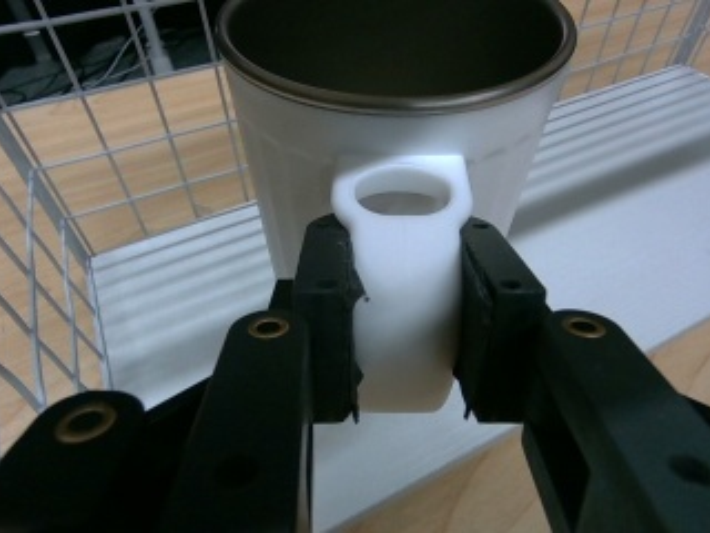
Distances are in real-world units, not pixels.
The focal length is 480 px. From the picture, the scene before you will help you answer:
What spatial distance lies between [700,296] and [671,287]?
1.1 centimetres

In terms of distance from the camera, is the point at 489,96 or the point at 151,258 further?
the point at 151,258

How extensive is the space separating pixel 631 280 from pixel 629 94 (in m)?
0.160

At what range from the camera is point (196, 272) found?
212 millimetres

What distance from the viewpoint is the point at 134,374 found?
0.592 ft

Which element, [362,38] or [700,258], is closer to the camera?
[362,38]

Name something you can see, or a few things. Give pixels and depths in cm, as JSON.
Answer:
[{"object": "mug", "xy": [393, 123], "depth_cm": 8.6}]

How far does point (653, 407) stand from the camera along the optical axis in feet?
0.189

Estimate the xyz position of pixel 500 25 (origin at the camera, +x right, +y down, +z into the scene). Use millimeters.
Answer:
(41, -68, 134)

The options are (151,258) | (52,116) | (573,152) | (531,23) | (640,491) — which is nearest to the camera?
(640,491)

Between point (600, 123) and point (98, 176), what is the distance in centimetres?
29.3

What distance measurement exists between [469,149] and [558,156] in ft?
0.625

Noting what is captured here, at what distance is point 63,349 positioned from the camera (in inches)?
8.01

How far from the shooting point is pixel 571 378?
6.4 cm

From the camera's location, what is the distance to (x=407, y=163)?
0.091 metres

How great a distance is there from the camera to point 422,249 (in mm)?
85

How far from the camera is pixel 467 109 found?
0.282 feet

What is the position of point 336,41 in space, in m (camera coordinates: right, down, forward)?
(-0.006, -0.072, 0.154)
